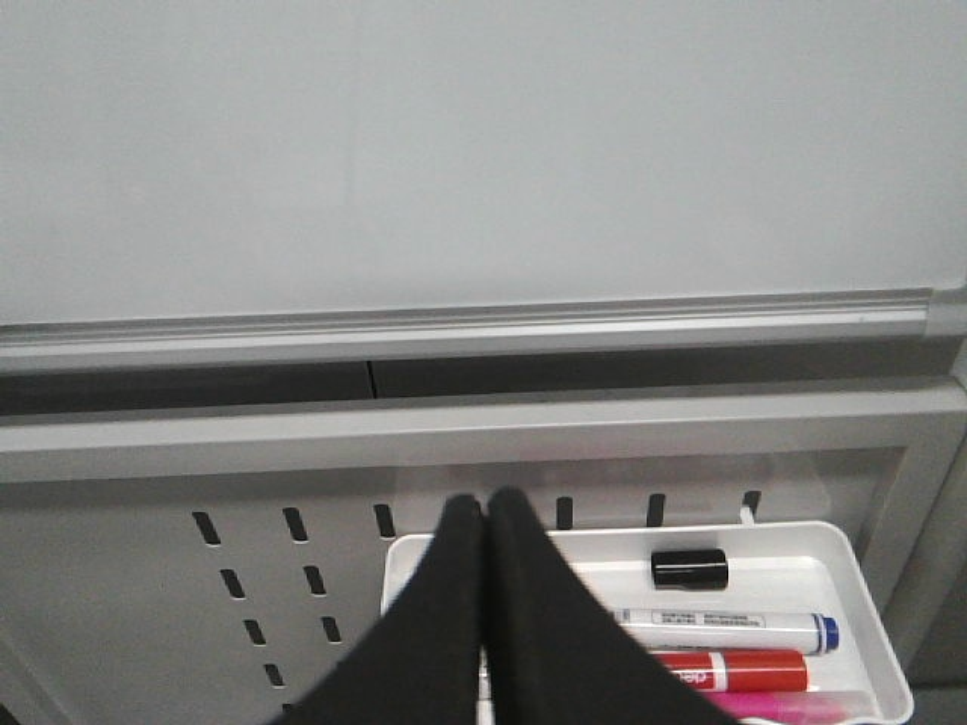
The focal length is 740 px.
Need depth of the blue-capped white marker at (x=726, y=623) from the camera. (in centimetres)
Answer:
29.8
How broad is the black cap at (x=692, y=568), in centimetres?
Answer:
1.8
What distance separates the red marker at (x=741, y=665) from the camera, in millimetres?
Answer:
285
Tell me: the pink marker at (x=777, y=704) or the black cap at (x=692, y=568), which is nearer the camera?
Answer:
pink marker
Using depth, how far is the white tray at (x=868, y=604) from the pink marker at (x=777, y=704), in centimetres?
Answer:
5.4
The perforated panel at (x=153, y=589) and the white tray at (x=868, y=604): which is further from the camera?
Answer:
perforated panel
